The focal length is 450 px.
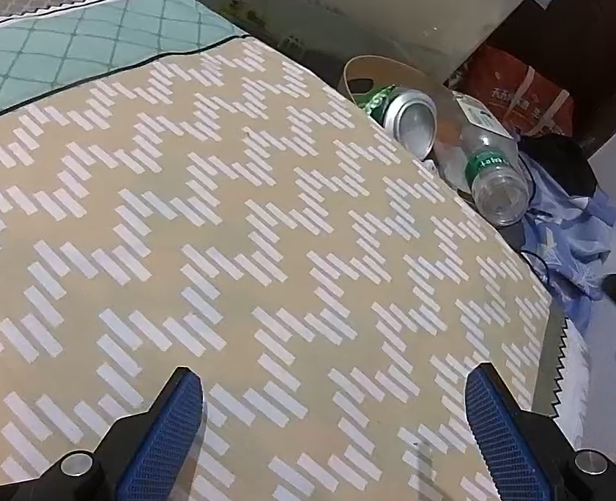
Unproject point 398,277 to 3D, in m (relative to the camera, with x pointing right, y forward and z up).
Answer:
(0.042, 0.208, -0.013)

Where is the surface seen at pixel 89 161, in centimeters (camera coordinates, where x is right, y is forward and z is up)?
(-8.9, 16.5, 3.6)

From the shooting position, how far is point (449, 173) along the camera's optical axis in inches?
13.88

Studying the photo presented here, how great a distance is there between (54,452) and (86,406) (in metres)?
0.017

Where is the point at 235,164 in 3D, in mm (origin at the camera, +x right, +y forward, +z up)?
(-34, 205, 40)

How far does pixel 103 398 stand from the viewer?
11.5cm

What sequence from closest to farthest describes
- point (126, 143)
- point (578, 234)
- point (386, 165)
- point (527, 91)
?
point (126, 143), point (386, 165), point (578, 234), point (527, 91)

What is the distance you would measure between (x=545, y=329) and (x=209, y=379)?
20.7 centimetres

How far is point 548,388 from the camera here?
0.699 feet

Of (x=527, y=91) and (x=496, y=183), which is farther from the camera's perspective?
(x=527, y=91)

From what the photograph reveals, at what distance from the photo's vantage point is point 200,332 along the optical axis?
0.471 feet

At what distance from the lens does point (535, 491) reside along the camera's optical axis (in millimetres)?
66

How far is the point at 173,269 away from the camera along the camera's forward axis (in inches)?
6.08

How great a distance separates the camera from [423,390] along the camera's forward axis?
173 millimetres

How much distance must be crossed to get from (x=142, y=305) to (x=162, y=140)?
86 millimetres

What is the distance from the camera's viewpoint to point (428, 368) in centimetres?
18.1

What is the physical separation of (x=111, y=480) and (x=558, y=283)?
750mm

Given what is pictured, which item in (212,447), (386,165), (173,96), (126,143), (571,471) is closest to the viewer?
(571,471)

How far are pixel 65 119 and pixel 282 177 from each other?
10.7cm

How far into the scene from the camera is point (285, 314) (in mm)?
165

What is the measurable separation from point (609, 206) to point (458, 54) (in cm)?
62.0

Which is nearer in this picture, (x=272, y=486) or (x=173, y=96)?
(x=272, y=486)

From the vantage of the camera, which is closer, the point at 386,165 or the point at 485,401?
the point at 485,401
